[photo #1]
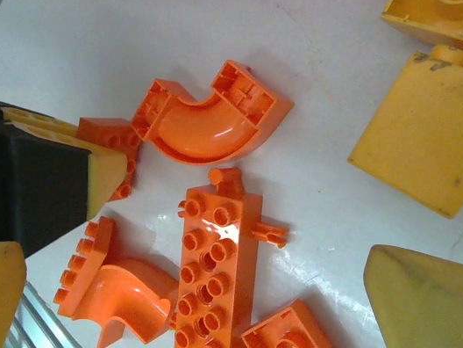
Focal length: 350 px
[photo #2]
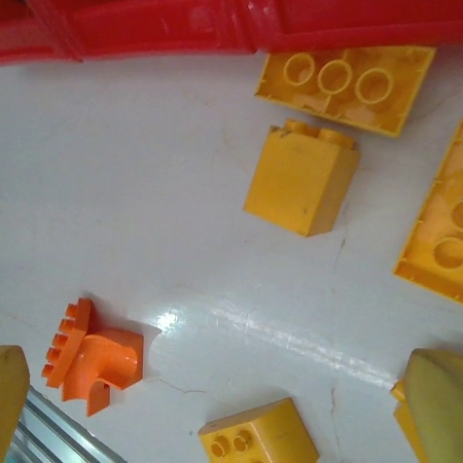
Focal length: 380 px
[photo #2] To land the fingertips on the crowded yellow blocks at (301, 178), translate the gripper 3.4 cm right, 2.2 cm up and 7.7 cm forward.
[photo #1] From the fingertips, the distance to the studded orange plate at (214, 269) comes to 7.1 cm.
